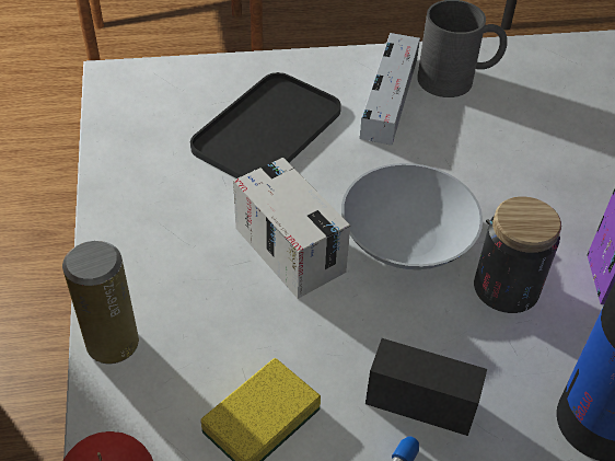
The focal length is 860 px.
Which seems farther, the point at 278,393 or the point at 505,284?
the point at 505,284

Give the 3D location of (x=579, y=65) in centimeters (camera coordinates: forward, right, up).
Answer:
(122.0, 38.5, 23.4)

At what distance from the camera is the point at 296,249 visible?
872mm

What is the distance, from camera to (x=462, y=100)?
1161 mm

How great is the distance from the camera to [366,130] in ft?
3.572

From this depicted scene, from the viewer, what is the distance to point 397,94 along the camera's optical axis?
1107mm

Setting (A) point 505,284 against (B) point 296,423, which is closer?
(B) point 296,423

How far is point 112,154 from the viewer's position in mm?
1071

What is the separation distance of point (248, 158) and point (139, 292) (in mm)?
237

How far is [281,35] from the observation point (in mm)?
2373

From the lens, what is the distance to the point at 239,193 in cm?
93.7

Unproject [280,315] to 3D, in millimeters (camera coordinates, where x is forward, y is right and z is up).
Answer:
(911, -28, -90)

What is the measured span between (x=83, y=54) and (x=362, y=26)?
0.760 metres

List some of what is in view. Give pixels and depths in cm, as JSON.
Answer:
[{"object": "block", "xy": [425, 387], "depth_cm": 78.7}, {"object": "sponge", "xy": [260, 415], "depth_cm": 80.3}, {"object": "plug", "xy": [404, 453], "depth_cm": 78.5}]

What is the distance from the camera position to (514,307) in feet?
2.972

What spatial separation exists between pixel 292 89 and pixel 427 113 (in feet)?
0.599

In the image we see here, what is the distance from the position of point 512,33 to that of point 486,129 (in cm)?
139.7
